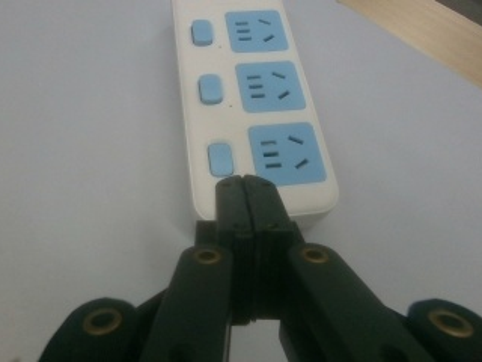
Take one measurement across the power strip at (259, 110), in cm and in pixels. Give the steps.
Actual size ≈ 7.0 cm
Opposite edges: (183, 118), (312, 105)
Apparent size = √((312 − 183)² + (118 − 105)²) = 130 px
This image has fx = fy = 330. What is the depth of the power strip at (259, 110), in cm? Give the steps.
Depth = focal length × actual size ÷ apparent size = 330 × 7.0 ÷ 130 = 17.8 cm
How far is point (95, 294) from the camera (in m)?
0.16
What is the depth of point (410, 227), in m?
0.18
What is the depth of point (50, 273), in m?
0.16
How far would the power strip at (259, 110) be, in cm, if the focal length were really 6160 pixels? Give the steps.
Depth = focal length × actual size ÷ apparent size = 6160 × 7.0 ÷ 130 = 331.7 cm
